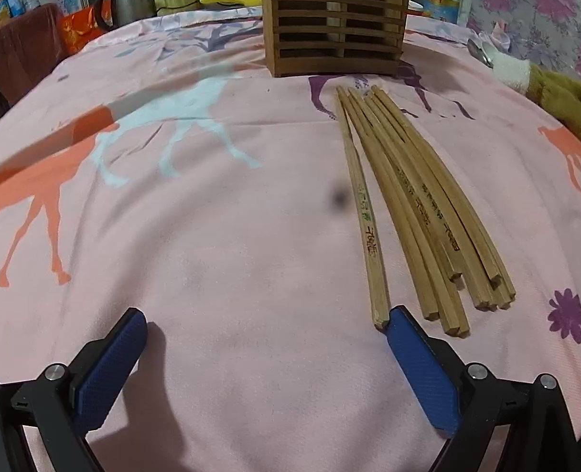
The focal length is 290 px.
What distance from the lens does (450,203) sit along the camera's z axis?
15.8cm

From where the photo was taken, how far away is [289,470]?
7.8cm

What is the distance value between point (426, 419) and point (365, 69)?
0.31 meters

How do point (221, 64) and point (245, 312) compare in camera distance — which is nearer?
point (245, 312)

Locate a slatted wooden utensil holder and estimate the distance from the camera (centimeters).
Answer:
(333,16), 22.0 centimeters

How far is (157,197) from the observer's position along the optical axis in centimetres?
15.6

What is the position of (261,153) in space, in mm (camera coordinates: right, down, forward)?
(-19, -53, 184)

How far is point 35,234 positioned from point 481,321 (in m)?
0.26

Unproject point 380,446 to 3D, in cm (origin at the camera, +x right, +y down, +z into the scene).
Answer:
(3.4, 7.7, 8.3)

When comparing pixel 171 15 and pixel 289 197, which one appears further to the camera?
pixel 171 15

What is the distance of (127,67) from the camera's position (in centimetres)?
30.7

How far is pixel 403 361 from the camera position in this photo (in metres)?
0.10

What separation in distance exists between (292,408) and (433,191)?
0.467ft

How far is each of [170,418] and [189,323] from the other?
4.1 centimetres

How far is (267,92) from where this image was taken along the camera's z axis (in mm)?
235

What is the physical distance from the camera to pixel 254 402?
9.4 cm

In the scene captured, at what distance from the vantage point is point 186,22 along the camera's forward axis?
0.45 metres

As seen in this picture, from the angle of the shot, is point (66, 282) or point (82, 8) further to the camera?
point (82, 8)
